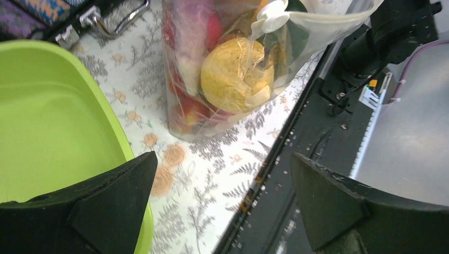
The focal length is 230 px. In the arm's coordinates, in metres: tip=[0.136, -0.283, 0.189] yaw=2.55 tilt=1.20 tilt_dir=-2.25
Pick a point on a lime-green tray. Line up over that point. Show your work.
Lime-green tray: at (53, 116)
Where the gripper would land: (197, 182)
Error right in the picture ≈ -0.193 m
Error up in the picture ≈ 0.080 m
Picture right, in the arm's axes = (cos(yaw), sin(yaw)) = (cos(2.55), sin(2.55)) = (-0.830, 0.558)
Picture up, in the arm's axes = (-sin(yaw), cos(yaw)) = (-0.558, -0.830)
Move = error right × picture right + error up × picture up = -0.193 × (-0.830, 0.558) + 0.080 × (-0.558, -0.830) = (0.116, -0.174) m
Goal = tip + move = (0.136, -0.283) + (0.116, -0.174) = (0.252, -0.457) m
Length of the move = √(0.116² + (-0.174)²) = 0.209 m
Lined up to begin with (within 0.02 m)? 0.209 ≥ 0.02, so no
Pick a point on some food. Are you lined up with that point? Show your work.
Food: at (232, 74)
Where the gripper would land: (197, 182)
Error right in the picture ≈ 0.012 m
Error up in the picture ≈ 0.075 m
Picture right, in the arm's axes = (cos(yaw), sin(yaw)) = (cos(2.55), sin(2.55)) = (-0.830, 0.558)
Picture up, in the arm's axes = (-sin(yaw), cos(yaw)) = (-0.558, -0.830)
Move = error right × picture right + error up × picture up = 0.012 × (-0.830, 0.558) + 0.075 × (-0.558, -0.830) = (-0.052, -0.056) m
Goal = tip + move = (0.136, -0.283) + (-0.052, -0.056) = (0.084, -0.339) m
Length of the move = √((-0.052)² + (-0.056)²) = 0.076 m
Lined up (within 0.02 m)? 0.076 ≥ 0.02, so no
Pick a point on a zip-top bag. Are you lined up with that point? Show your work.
Zip-top bag: at (328, 24)
Where the gripper would land: (197, 182)
Error right in the picture ≈ 0.056 m
Error up in the picture ≈ 0.075 m
Picture right, in the arm's axes = (cos(yaw), sin(yaw)) = (cos(2.55), sin(2.55)) = (-0.830, 0.558)
Picture up, in the arm's axes = (-sin(yaw), cos(yaw)) = (-0.558, -0.830)
Move = error right × picture right + error up × picture up = 0.056 × (-0.830, 0.558) + 0.075 × (-0.558, -0.830) = (-0.088, -0.031) m
Goal = tip + move = (0.136, -0.283) + (-0.088, -0.031) = (0.048, -0.314) m
Length of the move = √((-0.088)² + (-0.031)²) = 0.093 m
Lined up (within 0.02 m)? 0.093 ≥ 0.02, so no
